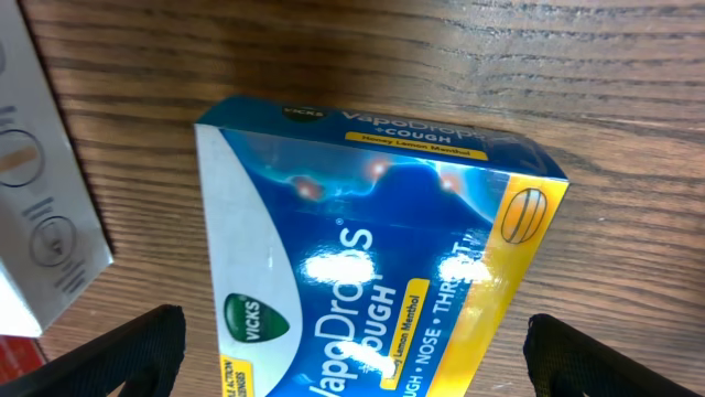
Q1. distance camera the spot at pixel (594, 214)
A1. approx. 10.6 centimetres

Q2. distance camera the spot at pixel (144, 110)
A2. approx. 10.3 centimetres

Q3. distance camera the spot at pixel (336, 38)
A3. approx. 8.9 centimetres

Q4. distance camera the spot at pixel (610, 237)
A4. approx. 11.0 centimetres

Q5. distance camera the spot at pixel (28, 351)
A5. approx. 16.0 centimetres

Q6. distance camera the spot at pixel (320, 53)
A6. approx. 9.1 centimetres

